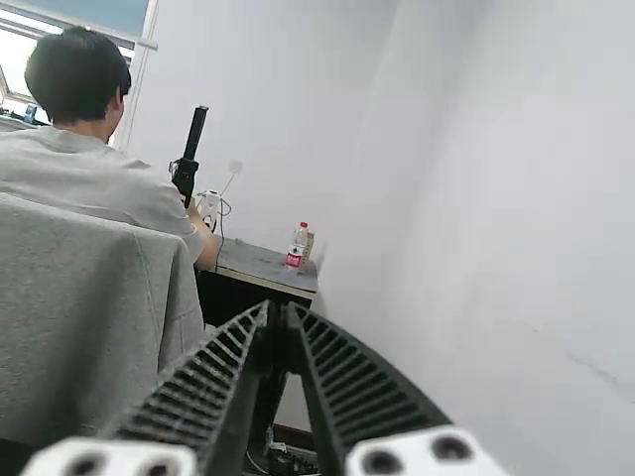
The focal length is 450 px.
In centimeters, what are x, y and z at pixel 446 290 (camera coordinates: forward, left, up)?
(126.6, -38.3, -16.0)

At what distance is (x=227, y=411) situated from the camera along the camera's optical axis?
91 mm

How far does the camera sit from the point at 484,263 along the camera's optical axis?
1113 millimetres

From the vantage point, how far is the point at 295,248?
187.6cm

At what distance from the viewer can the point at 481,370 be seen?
1015 mm

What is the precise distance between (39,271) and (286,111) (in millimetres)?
1418

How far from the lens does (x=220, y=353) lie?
0.11 meters

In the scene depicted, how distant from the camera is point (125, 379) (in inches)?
26.23

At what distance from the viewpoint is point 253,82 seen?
186.7cm

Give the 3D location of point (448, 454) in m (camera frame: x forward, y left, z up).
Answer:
(0.079, -0.024, -0.039)

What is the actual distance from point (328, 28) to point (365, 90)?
29.2 centimetres

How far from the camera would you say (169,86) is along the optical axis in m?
1.84

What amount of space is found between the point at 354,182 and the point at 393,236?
360 mm

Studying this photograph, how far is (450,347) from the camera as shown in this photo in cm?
117.0

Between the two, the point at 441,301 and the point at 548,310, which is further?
the point at 441,301

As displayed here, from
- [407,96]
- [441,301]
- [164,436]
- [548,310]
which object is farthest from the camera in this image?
[407,96]

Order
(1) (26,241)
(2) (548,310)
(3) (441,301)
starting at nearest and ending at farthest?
(1) (26,241)
(2) (548,310)
(3) (441,301)

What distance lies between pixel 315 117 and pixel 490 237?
103.1 centimetres

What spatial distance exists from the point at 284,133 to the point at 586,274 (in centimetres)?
136.1

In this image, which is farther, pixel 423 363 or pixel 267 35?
pixel 267 35

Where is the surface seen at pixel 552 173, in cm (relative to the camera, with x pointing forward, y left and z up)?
(94.4, -50.4, 12.6)

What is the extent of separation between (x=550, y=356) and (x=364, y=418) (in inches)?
34.47

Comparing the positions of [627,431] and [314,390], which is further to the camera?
[627,431]
